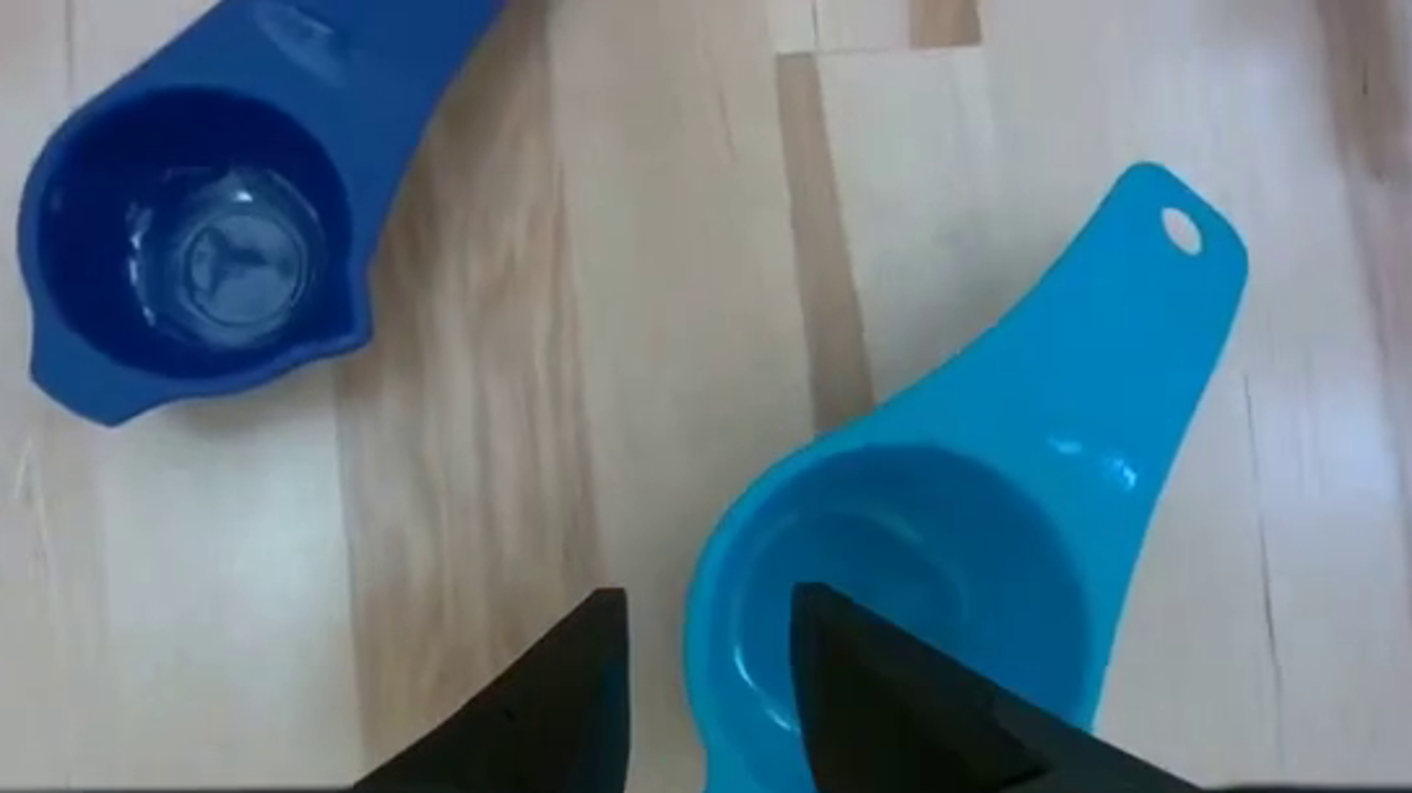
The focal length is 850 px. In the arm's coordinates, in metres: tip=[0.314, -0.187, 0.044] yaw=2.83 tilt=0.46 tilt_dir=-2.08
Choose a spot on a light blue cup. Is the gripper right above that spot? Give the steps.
Light blue cup: pixel (963, 508)
Spot straight below the gripper: (691, 616)
Offset right in the image ≈ 0.046 m
Offset up in the image ≈ 0.017 m
Image right, in the arm's axes = (cos(yaw), sin(yaw)) = (cos(2.83), sin(2.83)) = (-0.952, 0.307)
Image up, in the arm's axes = (-sin(yaw), cos(yaw)) = (-0.307, -0.952)
Move = offset right × image right + offset up × image up = 0.046 × (-0.952, 0.307) + 0.017 × (-0.307, -0.952) = (-0.049, -0.002) m
Goal = tip + move = (0.314, -0.187) + (-0.049, -0.002) = (0.265, -0.189) m
Length of the move = √((-0.049)² + (-0.002)²) = 0.049 m
Lined up (within 0.02 m)? 0.049 ≥ 0.02, so no
